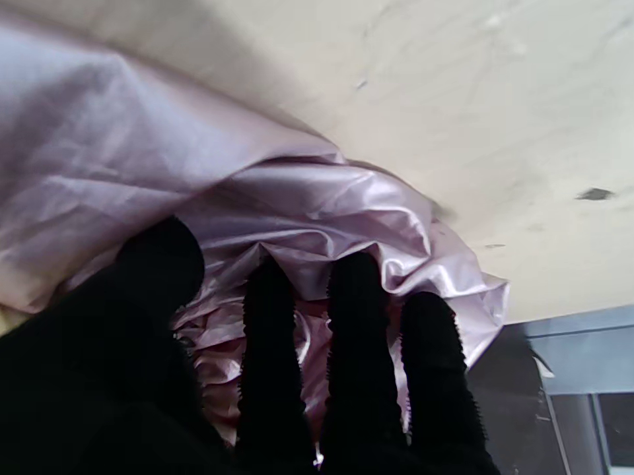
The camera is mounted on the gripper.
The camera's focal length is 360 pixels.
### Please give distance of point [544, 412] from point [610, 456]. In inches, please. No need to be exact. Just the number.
2

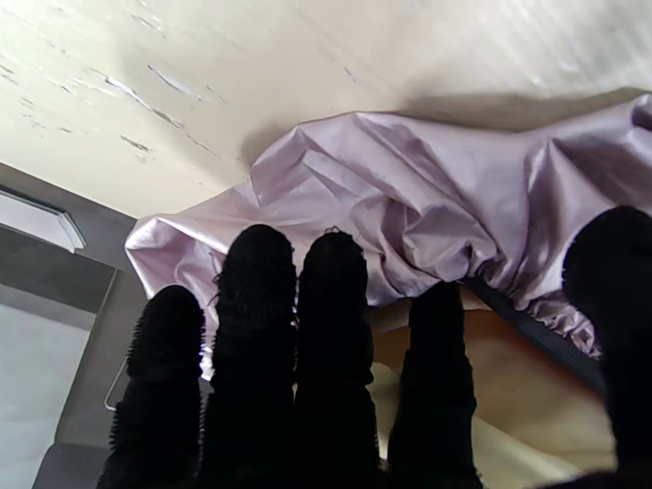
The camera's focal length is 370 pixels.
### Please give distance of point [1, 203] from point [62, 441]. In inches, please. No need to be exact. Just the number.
11

